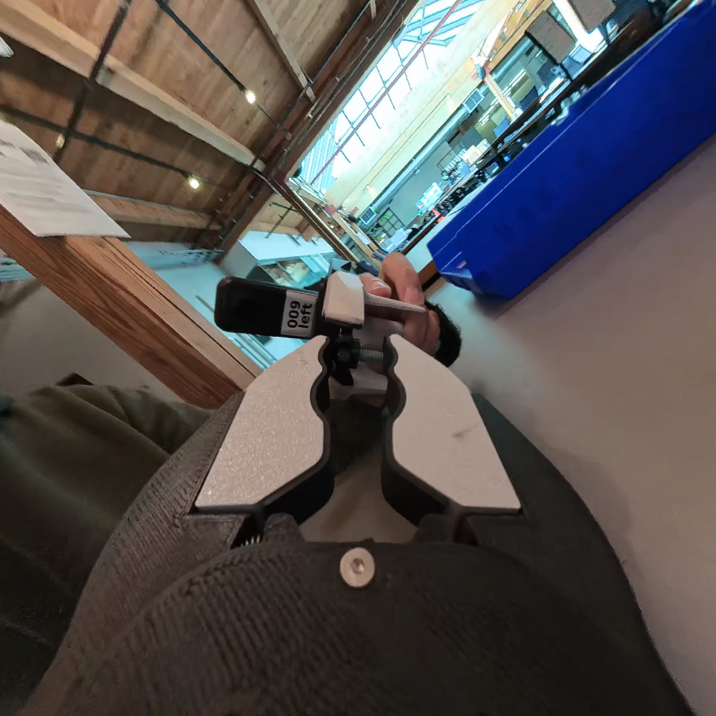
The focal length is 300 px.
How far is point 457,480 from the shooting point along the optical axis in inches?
2.68

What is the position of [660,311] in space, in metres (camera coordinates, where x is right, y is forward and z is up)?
(0.186, 0.185, 0.029)

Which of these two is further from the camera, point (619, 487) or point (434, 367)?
point (619, 487)

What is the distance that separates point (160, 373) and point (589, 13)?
132.12 inches

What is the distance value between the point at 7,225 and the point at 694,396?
1.31 m

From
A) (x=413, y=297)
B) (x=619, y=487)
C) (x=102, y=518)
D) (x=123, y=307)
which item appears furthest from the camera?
(x=123, y=307)

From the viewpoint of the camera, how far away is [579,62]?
2.50m

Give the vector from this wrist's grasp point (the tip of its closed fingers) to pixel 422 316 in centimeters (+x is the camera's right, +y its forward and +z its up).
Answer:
(4.8, 7.8, 2.3)

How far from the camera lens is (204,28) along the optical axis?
9.117 feet

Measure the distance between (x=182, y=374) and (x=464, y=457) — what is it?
39.09 inches

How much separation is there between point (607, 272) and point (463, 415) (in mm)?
262

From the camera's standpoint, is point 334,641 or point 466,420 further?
point 466,420

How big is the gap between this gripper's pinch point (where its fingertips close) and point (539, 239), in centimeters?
29.4

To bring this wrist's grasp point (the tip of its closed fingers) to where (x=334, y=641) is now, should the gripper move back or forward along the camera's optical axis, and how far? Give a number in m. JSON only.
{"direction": "back", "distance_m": 0.102}

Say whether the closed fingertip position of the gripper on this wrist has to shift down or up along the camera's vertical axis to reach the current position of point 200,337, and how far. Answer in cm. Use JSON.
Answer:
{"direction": "up", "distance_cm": 5.6}

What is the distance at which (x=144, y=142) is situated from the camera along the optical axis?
3222 millimetres

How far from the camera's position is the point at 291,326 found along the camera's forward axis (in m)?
0.27

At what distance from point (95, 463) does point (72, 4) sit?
3.42 meters

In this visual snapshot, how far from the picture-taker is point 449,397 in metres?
0.09

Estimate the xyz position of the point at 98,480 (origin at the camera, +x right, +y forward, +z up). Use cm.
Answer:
(-26.5, 30.6, -12.5)

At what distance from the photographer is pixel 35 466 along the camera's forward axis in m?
0.29

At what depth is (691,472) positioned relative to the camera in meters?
0.12

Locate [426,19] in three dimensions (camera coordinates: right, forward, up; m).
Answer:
(1.039, 4.585, 5.171)

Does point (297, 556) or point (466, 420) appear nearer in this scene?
point (297, 556)

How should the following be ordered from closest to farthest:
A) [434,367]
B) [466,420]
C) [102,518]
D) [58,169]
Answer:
[466,420] < [434,367] < [102,518] < [58,169]

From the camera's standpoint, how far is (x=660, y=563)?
105 mm

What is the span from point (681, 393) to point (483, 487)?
145 millimetres
